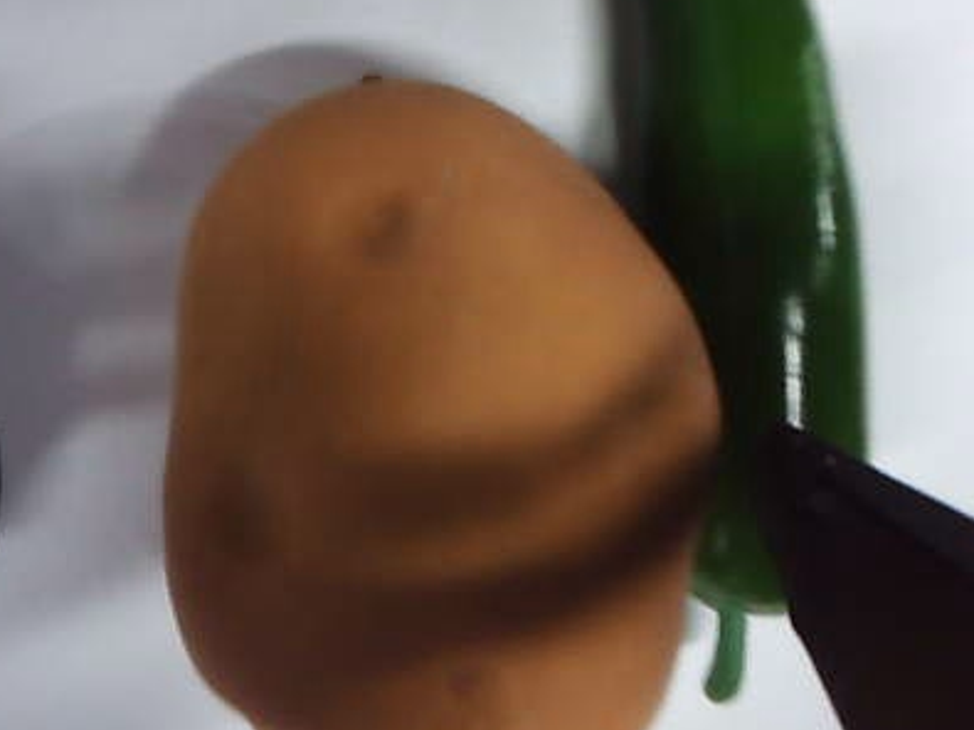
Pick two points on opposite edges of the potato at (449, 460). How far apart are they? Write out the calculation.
Real size ~ 6.2 cm
Endpoints: (167, 436), (705, 483)
Size in the image = sqrt((705 - 167)**2 + (483 - 436)**2) = 540 px
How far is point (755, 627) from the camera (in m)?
0.181
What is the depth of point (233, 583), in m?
0.120
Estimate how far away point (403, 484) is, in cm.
11.4
